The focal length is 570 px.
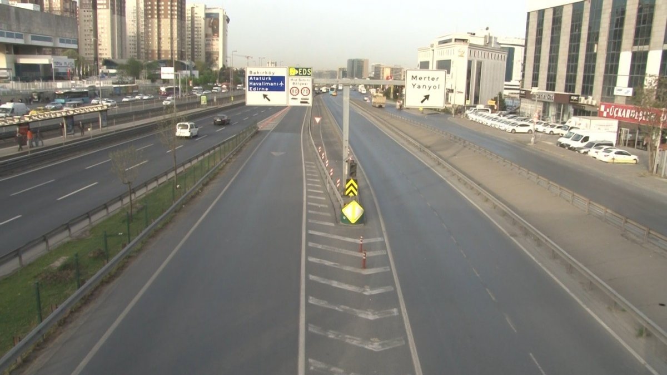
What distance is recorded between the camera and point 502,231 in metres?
22.3

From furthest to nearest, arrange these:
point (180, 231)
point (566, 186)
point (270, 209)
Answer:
point (566, 186) → point (270, 209) → point (180, 231)

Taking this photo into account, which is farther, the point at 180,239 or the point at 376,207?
the point at 376,207

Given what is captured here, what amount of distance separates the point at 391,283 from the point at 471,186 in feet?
52.1

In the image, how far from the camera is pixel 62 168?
35.0m

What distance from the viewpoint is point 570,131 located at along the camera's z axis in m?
56.2

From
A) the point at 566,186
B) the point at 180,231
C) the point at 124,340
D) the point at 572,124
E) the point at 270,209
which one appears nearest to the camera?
the point at 124,340

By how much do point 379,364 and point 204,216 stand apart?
561 inches

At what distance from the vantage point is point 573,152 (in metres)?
50.8

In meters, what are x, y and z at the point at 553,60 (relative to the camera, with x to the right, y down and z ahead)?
(30.60, -17.68, 78.94)

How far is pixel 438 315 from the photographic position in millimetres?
13820

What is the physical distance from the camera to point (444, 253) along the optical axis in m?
19.1

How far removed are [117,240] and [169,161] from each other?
20.7m

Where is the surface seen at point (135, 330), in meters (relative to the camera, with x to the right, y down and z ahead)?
(-4.34, 3.13, 12.45)

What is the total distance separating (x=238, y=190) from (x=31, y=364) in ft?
63.0

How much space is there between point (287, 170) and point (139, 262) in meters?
20.1

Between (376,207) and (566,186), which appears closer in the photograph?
(376,207)

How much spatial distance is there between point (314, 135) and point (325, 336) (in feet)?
162

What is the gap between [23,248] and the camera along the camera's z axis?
17.4 m

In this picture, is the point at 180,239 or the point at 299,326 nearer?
the point at 299,326

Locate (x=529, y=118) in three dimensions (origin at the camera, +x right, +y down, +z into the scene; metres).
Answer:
(27.05, -9.56, 78.31)

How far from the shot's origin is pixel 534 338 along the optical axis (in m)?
12.6

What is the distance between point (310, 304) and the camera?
1435 cm
